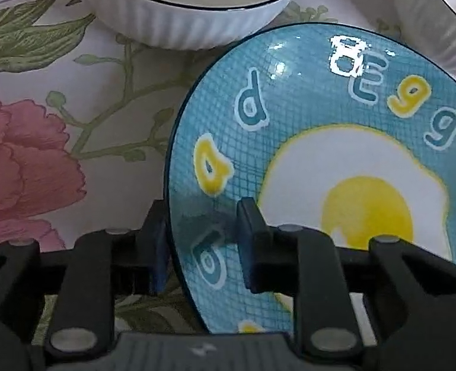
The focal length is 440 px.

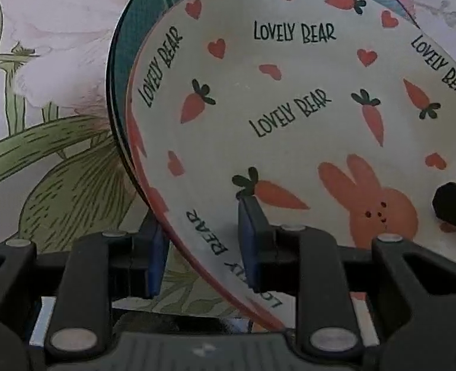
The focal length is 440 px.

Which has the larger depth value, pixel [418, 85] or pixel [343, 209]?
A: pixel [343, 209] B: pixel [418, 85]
B
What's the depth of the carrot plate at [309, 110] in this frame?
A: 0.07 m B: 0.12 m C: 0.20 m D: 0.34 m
C
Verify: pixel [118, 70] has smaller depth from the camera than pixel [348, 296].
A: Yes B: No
B
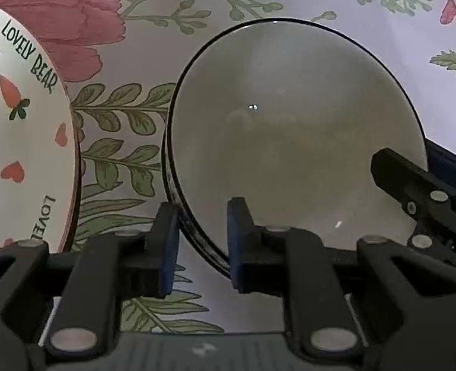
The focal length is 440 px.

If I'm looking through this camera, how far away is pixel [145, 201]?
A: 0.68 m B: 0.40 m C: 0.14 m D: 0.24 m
D
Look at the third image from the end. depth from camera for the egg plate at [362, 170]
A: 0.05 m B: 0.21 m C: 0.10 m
B
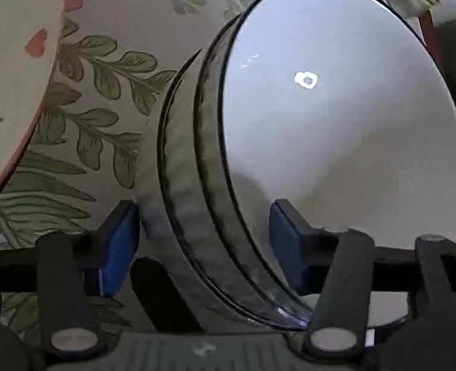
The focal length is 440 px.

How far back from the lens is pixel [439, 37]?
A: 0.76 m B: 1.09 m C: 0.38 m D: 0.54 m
D
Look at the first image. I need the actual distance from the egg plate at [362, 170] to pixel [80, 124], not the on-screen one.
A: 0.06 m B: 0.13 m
B
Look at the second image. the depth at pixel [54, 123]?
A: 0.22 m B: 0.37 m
A
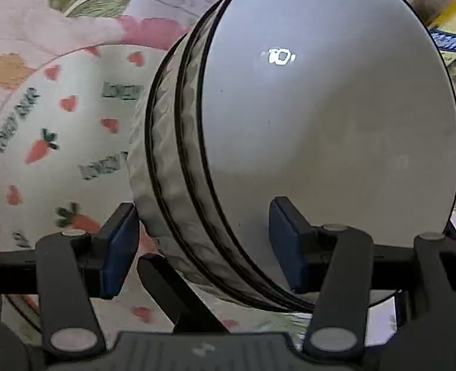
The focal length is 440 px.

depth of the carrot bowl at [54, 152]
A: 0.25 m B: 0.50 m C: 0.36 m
A
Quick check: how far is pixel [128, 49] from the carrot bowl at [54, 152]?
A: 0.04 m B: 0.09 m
B
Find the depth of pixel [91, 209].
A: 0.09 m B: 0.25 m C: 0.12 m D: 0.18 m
B
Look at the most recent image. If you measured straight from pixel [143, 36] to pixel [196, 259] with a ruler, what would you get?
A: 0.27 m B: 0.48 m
A
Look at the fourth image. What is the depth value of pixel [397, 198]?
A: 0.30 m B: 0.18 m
B
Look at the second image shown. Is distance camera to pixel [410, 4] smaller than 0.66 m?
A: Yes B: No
A
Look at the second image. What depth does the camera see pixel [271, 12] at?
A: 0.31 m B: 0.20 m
B
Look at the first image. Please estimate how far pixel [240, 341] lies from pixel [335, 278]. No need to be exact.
0.03 m
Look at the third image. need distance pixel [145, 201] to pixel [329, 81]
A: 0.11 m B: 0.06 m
A
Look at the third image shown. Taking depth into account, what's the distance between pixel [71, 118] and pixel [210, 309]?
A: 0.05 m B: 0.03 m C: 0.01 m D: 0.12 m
D
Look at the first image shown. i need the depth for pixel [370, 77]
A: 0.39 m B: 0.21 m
B
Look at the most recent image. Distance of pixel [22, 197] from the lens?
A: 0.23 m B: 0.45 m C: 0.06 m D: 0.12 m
A
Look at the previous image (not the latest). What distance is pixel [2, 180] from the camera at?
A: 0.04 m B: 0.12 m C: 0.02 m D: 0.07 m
B
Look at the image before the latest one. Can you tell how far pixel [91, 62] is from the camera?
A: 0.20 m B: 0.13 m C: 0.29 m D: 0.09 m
A
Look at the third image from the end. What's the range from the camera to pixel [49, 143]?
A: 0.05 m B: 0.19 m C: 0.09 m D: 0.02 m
B
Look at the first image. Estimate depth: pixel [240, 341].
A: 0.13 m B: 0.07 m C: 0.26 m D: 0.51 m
B
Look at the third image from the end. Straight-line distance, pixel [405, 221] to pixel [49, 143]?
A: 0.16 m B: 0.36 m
A
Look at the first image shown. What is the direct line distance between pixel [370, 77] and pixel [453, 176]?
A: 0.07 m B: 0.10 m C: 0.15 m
A
